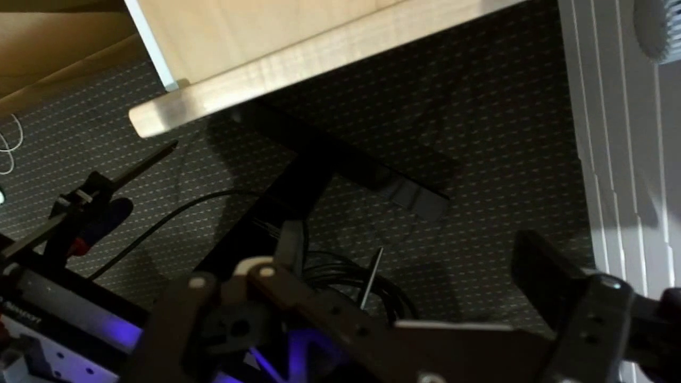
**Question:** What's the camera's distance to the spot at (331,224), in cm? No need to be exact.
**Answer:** 111 cm from the camera.

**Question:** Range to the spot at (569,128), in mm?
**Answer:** Looks like 874 mm.

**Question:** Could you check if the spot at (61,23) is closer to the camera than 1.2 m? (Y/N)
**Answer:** Y

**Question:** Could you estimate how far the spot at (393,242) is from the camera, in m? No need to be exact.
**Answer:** Depth: 1.08 m.

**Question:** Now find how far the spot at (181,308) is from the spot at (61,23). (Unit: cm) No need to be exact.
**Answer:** My estimate is 59 cm.

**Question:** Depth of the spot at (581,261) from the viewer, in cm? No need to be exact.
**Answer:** Around 100 cm.

